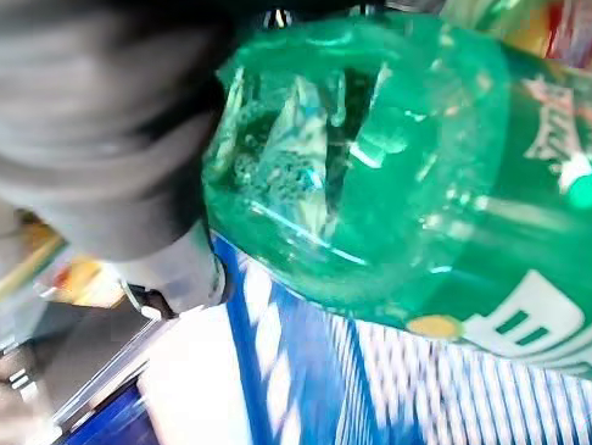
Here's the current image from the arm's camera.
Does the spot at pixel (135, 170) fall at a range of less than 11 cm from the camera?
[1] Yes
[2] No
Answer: 1
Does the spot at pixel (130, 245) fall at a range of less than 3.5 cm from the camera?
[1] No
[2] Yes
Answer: 1
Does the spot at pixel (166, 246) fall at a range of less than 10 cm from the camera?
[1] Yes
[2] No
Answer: 1
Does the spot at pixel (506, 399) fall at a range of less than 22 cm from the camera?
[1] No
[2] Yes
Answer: 1
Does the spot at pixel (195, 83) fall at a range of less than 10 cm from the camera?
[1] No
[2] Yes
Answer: 2
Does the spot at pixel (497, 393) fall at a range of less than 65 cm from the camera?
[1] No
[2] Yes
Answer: 2
